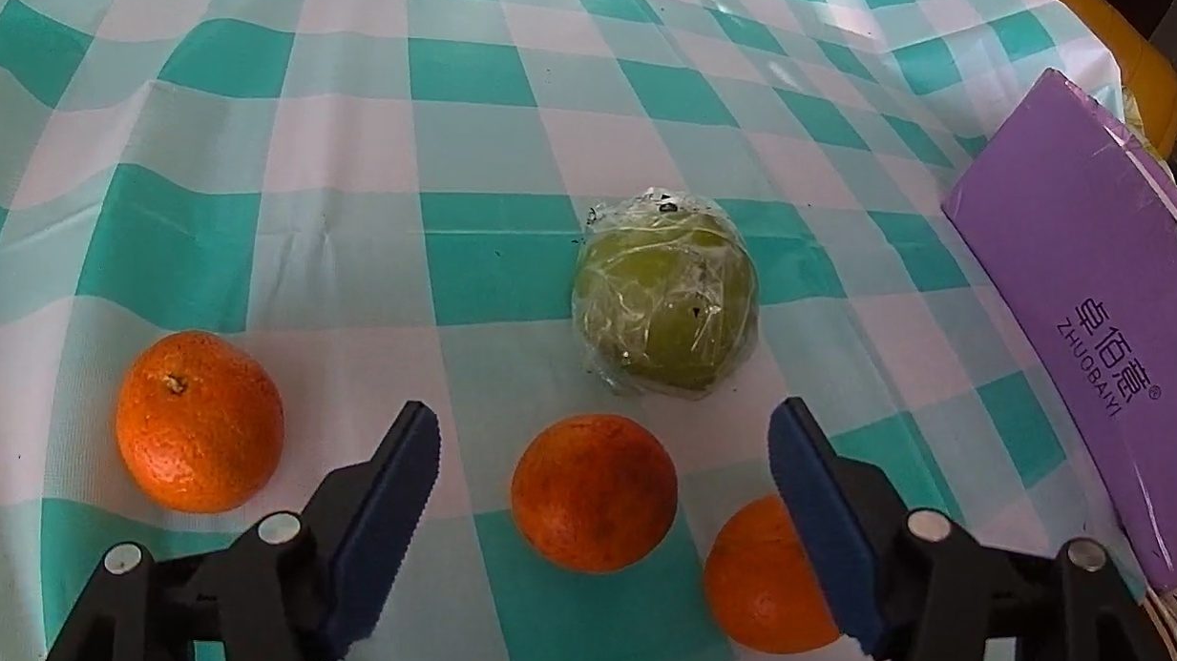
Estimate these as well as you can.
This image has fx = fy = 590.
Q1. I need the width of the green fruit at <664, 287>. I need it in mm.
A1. 56 millimeters

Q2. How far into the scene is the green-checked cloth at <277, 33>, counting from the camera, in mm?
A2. 233 millimeters

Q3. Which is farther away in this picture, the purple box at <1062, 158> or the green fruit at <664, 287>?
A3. the purple box

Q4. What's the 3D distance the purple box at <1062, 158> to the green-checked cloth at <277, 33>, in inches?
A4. 16.3 inches

